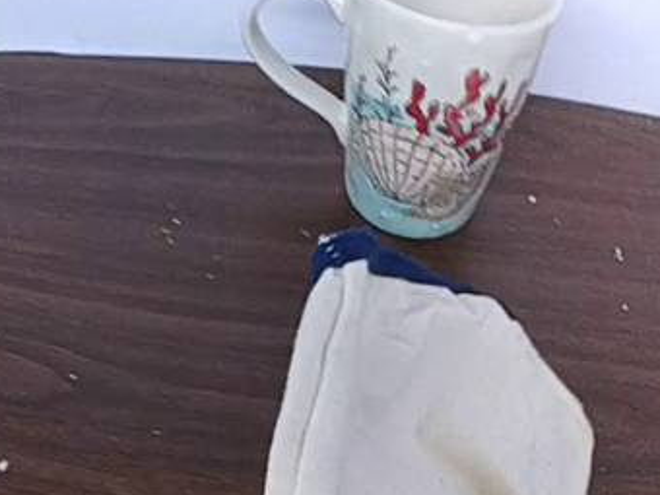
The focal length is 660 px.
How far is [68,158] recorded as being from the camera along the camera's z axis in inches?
14.53

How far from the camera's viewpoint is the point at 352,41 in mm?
272

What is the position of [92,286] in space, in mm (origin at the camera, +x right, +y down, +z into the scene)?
(-119, 19, 316)

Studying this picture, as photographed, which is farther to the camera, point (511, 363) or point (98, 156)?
point (98, 156)

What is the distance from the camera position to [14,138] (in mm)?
377

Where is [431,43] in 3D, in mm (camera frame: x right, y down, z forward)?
(39, -77, 240)

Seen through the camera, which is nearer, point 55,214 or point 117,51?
point 55,214

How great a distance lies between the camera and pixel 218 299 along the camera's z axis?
31.6 centimetres

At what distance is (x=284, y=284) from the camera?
1.062 feet

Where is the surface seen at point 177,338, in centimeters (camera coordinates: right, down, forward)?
(-7.1, 4.3, 30.2)

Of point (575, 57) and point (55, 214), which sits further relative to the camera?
point (575, 57)

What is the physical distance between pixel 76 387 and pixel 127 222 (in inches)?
3.86

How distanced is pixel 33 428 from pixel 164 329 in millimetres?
78

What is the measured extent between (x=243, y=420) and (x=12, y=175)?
0.208 m

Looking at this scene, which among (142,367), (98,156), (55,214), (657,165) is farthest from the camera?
(657,165)

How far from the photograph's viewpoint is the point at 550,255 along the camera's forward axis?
34.6cm

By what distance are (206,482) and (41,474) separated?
74mm

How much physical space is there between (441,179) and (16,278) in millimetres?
220

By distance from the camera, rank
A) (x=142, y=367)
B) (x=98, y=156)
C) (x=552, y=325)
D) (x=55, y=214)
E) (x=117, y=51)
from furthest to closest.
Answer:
(x=117, y=51) → (x=98, y=156) → (x=55, y=214) → (x=552, y=325) → (x=142, y=367)

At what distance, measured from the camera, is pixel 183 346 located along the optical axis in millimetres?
300

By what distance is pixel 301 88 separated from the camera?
316 millimetres

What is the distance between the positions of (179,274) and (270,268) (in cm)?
4.6

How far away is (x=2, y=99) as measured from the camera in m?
0.399
